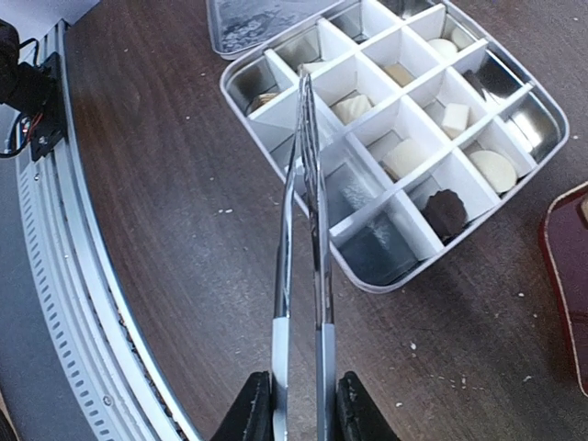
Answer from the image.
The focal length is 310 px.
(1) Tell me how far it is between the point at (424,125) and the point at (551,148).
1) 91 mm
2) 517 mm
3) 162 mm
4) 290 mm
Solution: 1
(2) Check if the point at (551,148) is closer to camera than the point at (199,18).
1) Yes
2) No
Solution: 1
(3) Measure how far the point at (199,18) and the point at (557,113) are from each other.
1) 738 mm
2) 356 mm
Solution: 2
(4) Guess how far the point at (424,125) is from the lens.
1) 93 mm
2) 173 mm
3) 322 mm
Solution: 2
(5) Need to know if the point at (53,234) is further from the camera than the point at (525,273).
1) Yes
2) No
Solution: 1
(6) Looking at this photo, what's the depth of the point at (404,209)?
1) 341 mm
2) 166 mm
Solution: 2
